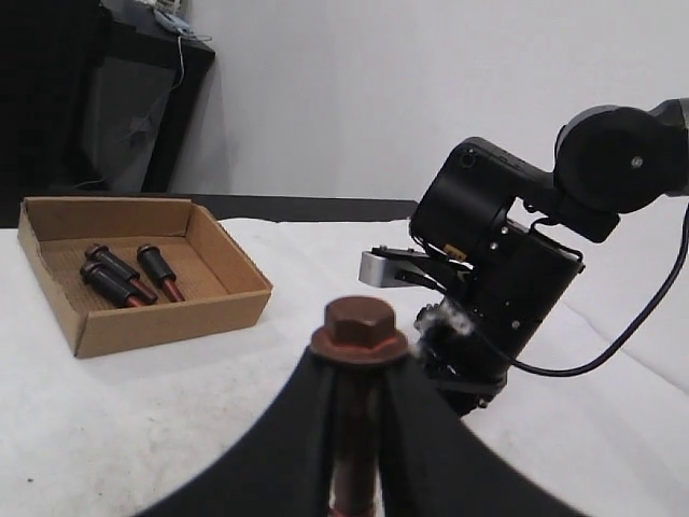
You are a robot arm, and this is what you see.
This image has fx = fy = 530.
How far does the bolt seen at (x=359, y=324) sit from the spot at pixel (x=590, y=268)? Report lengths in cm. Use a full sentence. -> Going straight from the spot at pixel (x=590, y=268) to the bolt seen at (x=359, y=324) covers 73.6 cm.
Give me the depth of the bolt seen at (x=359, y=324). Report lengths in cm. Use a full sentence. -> The camera is separated from the bolt seen at (x=359, y=324) by 9.8 cm.
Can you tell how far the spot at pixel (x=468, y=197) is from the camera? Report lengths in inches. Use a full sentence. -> The distance from the camera to the spot at pixel (x=468, y=197) is 13.9 in.
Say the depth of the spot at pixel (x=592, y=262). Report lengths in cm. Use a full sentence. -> The range from the camera to the spot at pixel (x=592, y=262) is 74.6 cm.
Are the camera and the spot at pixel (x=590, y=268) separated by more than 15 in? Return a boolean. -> True
